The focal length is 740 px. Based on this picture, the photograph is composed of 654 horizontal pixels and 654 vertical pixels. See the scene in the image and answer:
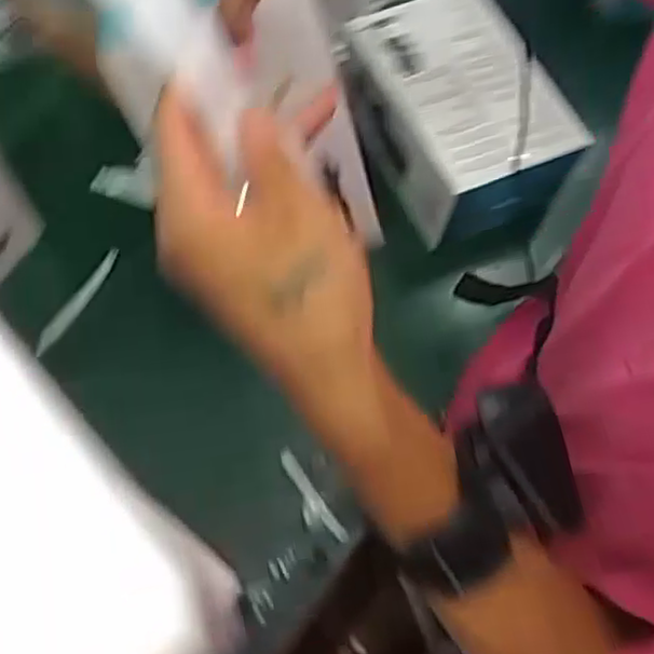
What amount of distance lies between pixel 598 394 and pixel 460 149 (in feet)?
1.256

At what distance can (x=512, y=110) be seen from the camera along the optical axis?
0.719 m

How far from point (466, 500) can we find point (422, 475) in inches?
0.84

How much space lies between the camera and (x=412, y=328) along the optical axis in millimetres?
806

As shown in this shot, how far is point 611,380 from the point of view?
1.158 ft

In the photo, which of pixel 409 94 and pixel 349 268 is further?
pixel 409 94

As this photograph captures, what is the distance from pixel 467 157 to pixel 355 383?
469mm

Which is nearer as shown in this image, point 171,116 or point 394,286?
point 171,116

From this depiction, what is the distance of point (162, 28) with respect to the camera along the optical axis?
0.894 ft

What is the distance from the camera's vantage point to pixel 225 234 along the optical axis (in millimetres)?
270

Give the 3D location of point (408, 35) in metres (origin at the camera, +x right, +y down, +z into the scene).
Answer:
(0.084, -0.300, 0.746)

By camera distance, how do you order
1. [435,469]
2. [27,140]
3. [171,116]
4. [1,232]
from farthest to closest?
[27,140] → [1,232] → [435,469] → [171,116]

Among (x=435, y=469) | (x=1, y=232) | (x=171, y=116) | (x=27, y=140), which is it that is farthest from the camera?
(x=27, y=140)

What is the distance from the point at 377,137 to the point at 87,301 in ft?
1.141

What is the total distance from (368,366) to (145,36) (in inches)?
6.01

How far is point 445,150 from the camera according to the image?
69.6 cm

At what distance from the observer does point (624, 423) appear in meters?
0.338

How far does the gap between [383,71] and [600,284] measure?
0.436 meters

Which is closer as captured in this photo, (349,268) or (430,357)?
(349,268)

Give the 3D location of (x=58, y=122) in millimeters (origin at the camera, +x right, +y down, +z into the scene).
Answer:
(-304, -232, 808)

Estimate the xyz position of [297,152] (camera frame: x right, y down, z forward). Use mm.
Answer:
(-12, -73, 306)

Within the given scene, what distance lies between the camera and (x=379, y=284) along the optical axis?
79.6 centimetres

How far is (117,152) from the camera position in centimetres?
83.7
